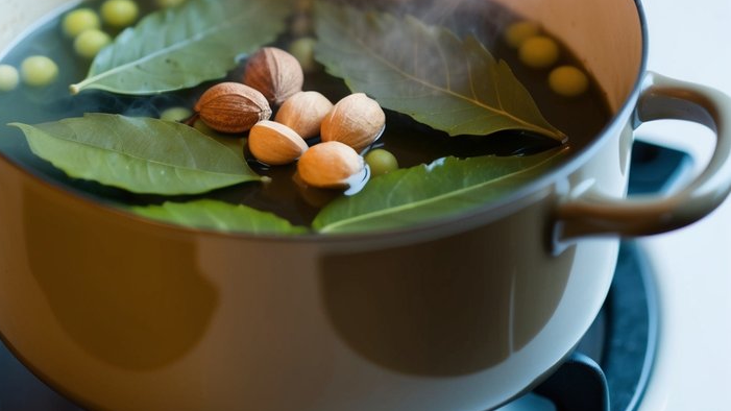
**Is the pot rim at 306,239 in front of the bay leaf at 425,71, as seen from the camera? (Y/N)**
Y.

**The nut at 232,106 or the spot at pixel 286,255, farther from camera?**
The nut at 232,106.

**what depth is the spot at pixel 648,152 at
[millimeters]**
Around 684 millimeters.

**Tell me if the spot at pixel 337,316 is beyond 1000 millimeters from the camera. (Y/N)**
N.

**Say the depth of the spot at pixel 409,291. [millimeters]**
Around 501 millimeters.

